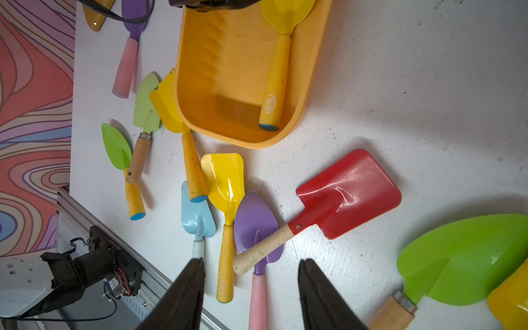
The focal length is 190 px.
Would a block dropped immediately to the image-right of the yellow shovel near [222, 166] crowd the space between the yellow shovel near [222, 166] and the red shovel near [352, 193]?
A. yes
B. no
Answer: A. yes
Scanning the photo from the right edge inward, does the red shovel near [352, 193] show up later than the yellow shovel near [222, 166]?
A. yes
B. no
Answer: B. no
